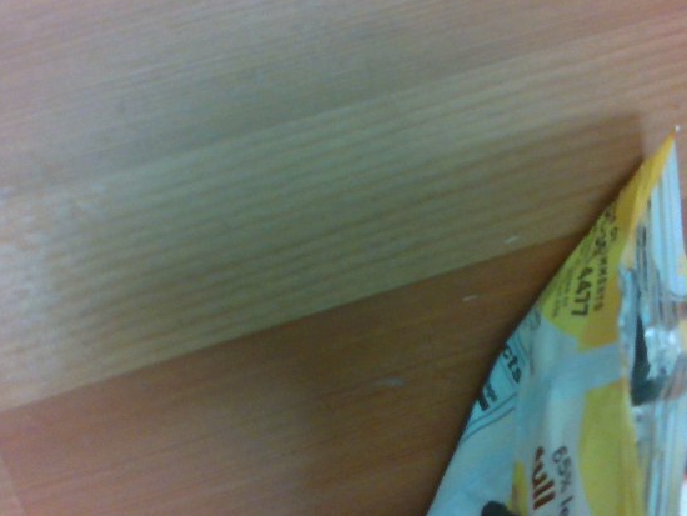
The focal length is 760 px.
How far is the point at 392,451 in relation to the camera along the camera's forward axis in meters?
0.170

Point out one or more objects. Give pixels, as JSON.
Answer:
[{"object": "chip bag", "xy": [590, 450]}]

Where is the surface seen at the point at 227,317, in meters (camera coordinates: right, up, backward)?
(-0.024, -0.013, -0.160)

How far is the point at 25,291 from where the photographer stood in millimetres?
153

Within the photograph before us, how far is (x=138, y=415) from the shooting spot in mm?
160

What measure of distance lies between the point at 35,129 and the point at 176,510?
84mm

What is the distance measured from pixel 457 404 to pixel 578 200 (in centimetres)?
5.3

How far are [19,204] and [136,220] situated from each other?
0.023m

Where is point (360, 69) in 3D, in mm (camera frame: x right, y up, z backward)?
(3, 39, -154)

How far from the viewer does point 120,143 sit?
149 mm

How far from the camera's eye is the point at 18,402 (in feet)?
0.511

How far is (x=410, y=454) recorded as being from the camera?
0.561 feet

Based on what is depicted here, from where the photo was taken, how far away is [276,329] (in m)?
0.162

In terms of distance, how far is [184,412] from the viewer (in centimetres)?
16.1
